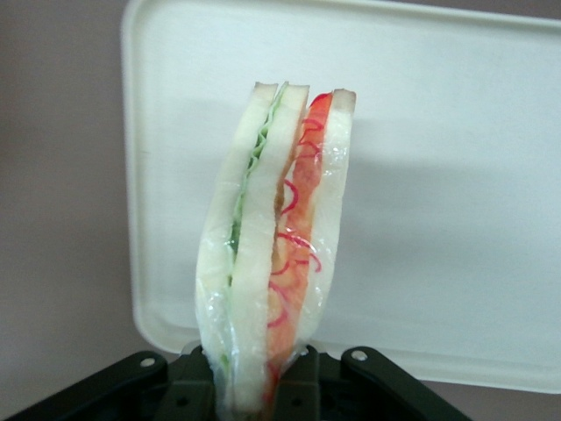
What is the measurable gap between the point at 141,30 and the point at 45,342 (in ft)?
0.90

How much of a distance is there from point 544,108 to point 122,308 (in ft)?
1.13

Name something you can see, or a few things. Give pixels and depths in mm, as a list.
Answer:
- sandwich (272, 246): 116 mm
- cream tray (456, 175): 234 mm

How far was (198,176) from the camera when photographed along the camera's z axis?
0.24m

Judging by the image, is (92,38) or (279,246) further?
(92,38)

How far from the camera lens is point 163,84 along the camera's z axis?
0.22 m

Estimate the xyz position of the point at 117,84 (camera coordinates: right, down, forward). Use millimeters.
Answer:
(-111, -88, 227)

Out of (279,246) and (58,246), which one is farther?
(58,246)

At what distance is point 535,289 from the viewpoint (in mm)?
260

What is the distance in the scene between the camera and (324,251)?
0.11 m

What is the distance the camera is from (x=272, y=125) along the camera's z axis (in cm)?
13.0

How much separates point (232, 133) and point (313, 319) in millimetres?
154

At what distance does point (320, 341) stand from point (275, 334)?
0.19 m

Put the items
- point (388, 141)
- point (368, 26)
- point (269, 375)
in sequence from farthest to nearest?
point (388, 141)
point (368, 26)
point (269, 375)

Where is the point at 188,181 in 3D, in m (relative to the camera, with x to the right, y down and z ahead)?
(-0.067, -0.024, 0.244)

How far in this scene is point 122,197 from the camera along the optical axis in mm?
253

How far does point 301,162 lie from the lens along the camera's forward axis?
0.404 feet

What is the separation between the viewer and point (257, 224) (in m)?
0.12
